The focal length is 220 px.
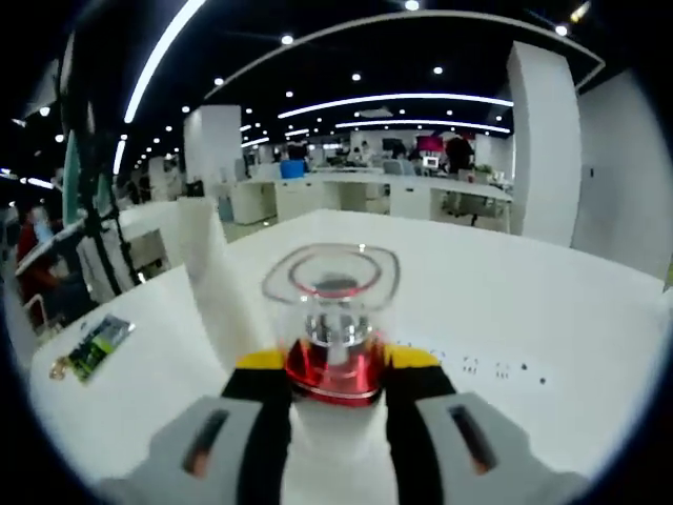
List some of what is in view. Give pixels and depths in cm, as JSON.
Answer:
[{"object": "white tube", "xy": [204, 264], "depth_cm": 9.1}]

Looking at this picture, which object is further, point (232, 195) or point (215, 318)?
point (232, 195)

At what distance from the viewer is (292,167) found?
2709 millimetres

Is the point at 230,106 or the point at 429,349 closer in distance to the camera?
the point at 429,349

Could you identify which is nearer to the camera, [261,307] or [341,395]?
[341,395]

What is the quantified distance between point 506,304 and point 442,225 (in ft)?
1.404

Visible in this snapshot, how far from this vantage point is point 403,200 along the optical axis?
194.3cm

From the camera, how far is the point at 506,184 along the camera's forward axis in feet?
10.900

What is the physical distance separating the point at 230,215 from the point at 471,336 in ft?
13.165

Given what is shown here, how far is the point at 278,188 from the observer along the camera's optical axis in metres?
2.686

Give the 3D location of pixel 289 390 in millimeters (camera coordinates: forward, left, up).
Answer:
(77, 20, -59)

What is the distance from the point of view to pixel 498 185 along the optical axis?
338.1cm

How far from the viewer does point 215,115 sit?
3328 millimetres

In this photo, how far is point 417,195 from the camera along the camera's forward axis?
1860mm

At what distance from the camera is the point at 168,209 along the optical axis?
139.4 cm

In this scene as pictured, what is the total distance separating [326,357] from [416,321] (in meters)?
0.227

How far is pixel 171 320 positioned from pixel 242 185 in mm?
3344

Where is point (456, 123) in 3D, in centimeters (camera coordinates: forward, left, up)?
(451.0, -315.3, 335.7)
